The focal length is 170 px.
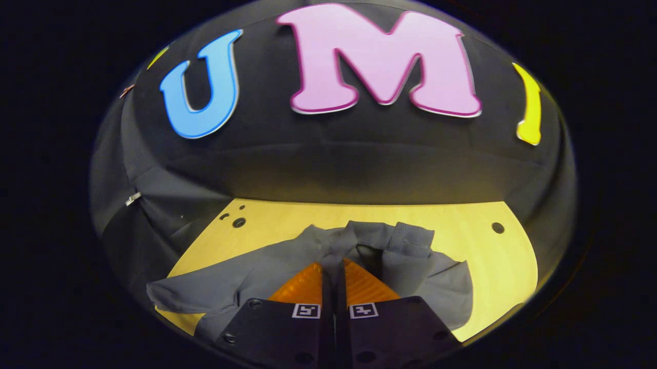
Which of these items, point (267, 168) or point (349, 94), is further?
point (267, 168)

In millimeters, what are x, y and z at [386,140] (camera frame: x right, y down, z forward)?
(116, -112, 307)

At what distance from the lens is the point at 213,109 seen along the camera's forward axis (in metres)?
0.269

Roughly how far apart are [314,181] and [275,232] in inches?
8.28

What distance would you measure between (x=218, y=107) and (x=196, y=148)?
22.8 cm

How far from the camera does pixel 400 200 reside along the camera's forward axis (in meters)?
0.469

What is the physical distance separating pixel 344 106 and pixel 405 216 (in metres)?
0.375

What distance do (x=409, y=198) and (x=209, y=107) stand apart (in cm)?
61.2

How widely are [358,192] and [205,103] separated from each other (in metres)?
0.495

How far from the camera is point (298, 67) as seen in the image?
0.208 metres

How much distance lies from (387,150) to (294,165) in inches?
8.97

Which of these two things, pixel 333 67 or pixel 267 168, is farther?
pixel 267 168

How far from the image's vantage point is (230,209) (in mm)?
588

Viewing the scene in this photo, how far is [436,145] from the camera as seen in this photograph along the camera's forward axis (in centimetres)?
28.9

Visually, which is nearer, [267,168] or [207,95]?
[207,95]

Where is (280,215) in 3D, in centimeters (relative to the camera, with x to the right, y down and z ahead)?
(-16.4, 10.1, 52.7)

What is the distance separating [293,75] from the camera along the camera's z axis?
0.725 ft

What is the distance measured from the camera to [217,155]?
0.411m

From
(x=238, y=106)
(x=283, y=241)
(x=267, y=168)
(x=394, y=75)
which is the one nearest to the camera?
(x=394, y=75)

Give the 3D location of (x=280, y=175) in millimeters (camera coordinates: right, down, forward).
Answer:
(-140, -43, 452)

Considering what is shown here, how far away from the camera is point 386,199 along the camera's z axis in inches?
18.60

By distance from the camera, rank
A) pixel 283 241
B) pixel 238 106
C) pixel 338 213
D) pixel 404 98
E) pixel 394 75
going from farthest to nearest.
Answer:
pixel 338 213
pixel 283 241
pixel 238 106
pixel 404 98
pixel 394 75

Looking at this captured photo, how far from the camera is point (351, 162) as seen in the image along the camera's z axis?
0.371m
